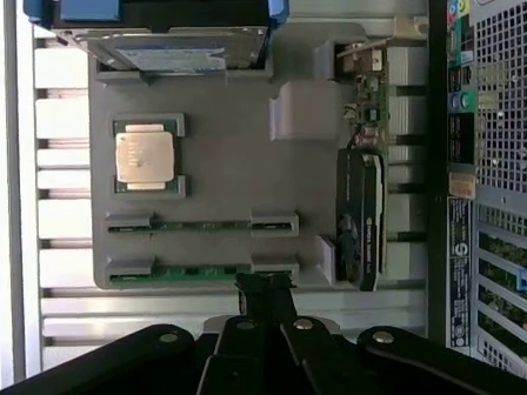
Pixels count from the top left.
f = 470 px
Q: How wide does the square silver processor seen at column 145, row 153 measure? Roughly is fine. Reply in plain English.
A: The estimated width of the square silver processor seen at column 145, row 153 is 0.04 meters.
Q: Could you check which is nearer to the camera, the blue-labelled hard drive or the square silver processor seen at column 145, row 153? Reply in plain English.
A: For the blue-labelled hard drive versus the square silver processor seen at column 145, row 153, closer to the camera is the blue-labelled hard drive.
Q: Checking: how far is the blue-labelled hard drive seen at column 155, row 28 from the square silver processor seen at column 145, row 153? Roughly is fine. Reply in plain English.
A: A string stretched from the blue-labelled hard drive seen at column 155, row 28 to the square silver processor seen at column 145, row 153 would measure 0.15 meters.
